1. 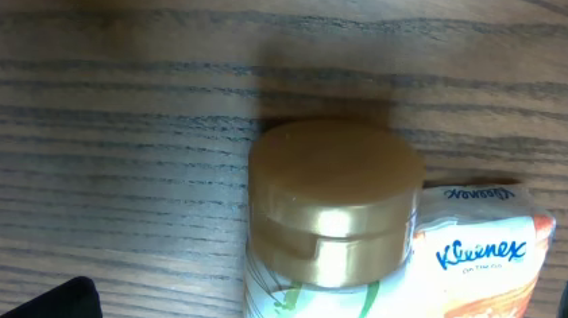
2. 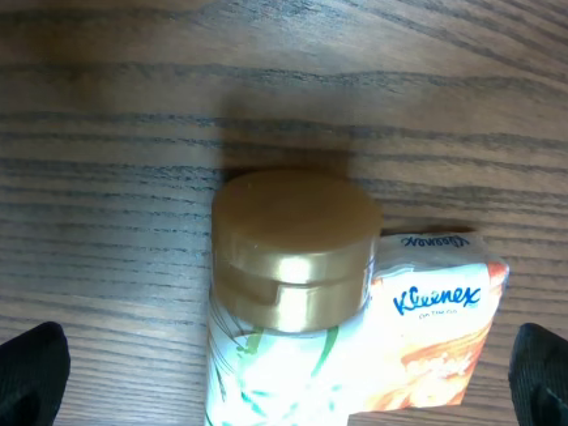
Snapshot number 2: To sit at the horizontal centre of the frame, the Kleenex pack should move left.
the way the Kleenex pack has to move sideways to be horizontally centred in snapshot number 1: left.
